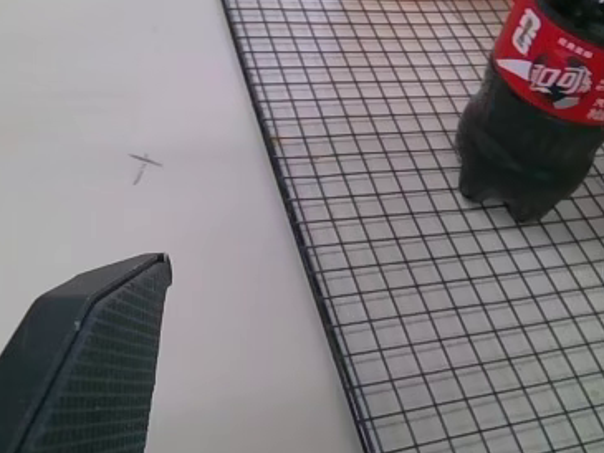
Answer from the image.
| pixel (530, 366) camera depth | 253 mm. |
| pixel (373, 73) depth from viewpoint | 352 mm. |
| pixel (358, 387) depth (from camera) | 235 mm. |
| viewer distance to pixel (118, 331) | 81 mm. |
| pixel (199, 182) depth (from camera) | 284 mm. |
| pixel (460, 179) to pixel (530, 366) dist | 93 mm. |
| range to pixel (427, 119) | 336 mm. |
